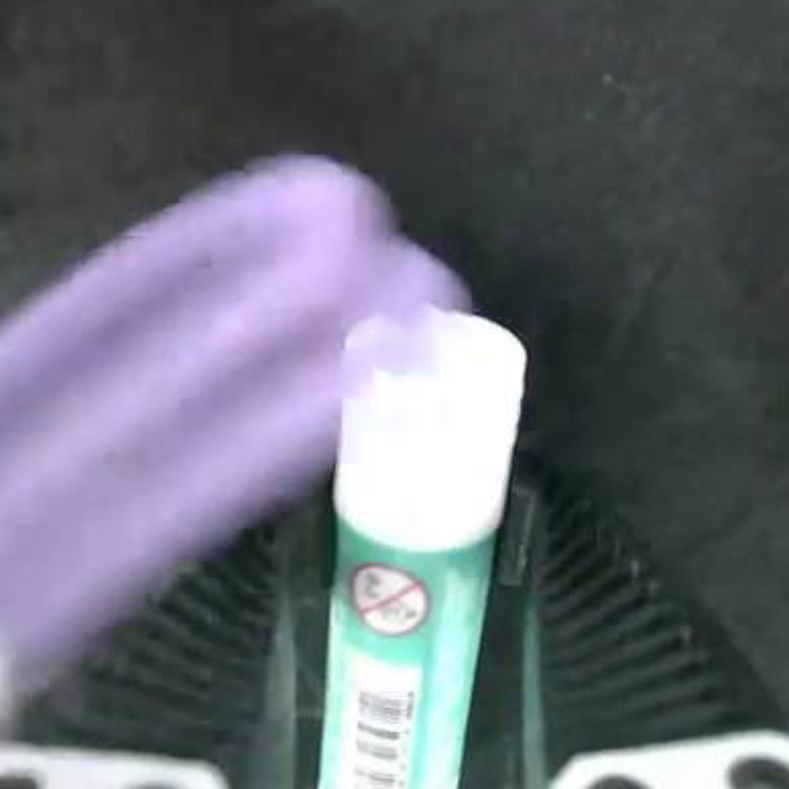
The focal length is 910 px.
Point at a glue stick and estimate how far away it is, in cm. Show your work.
Position in the image: (428, 421)
Endpoints: (336, 577), (488, 591)
Size in the image = sqrt((488 - 336)**2 + (591 - 577)**2) = 153 px
True size ~ 1.9 cm
Distance from the camera = focal length * true size / size in the image = 910 * 1.9 / 153 = 11.3 cm
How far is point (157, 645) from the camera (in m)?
0.094
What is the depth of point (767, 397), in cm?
11.7
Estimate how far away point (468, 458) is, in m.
0.106
